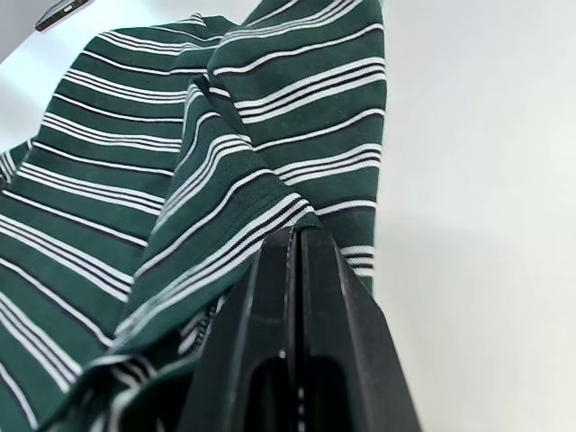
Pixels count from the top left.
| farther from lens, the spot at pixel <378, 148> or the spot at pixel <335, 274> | the spot at pixel <378, 148> |
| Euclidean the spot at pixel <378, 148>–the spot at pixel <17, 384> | 21.3 centimetres |
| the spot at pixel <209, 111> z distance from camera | 14.0 centimetres |
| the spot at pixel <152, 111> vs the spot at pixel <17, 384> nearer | the spot at pixel <17, 384> |
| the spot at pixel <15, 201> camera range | 19.0 centimetres |
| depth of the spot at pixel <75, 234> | 16.2 centimetres |
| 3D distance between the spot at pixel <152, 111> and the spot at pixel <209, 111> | 7.2 centimetres |
